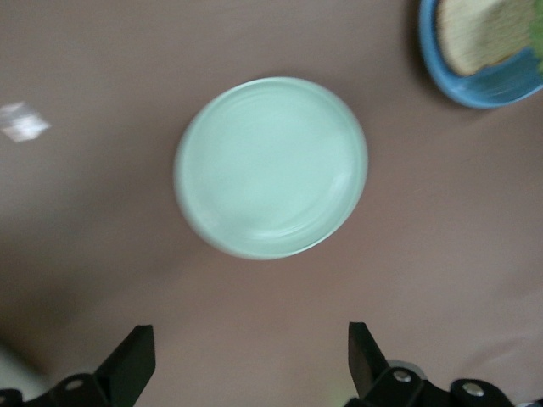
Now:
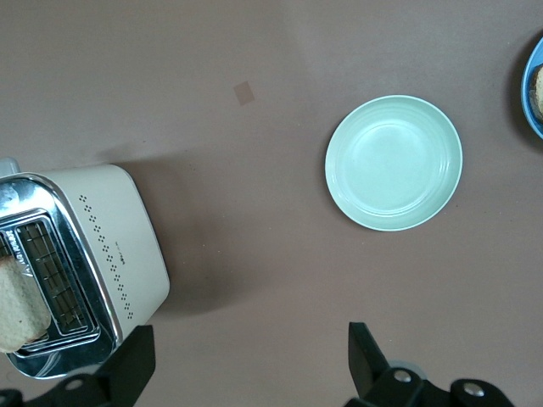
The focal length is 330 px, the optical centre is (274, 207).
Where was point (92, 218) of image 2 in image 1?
out of view
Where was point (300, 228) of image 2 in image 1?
[185, 274]
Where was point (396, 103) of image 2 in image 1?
[260, 88]
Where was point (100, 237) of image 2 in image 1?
out of view
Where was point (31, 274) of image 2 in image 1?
out of view
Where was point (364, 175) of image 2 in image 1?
[245, 194]
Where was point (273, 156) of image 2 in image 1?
[112, 200]
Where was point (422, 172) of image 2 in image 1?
[319, 169]
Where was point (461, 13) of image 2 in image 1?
out of view
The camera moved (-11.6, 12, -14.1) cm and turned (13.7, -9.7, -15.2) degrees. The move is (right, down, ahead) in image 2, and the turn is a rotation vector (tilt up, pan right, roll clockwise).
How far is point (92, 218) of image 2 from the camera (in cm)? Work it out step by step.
Match in image 1: out of view, so can't triangulate
Depth by eye ≈ 39.3 cm
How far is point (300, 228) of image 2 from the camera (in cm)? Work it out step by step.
Match in image 1: (185, 274)
Lens distortion: small
With the camera's turn undone = (185, 274) rotated by (-13.7, 9.7, 15.2) degrees = (213, 337)
Shift in y = 337 - 228 = 109 px
Pixels from centre = 337 - 207 = 130 px
Depth = (focal length * move down - pixels from centre * move ahead) / shift = (330 * 12 - 130 * (-14.1)) / 109 = (3960 - (-1833)) / 109 = 5793 / 109 = 53.1 cm
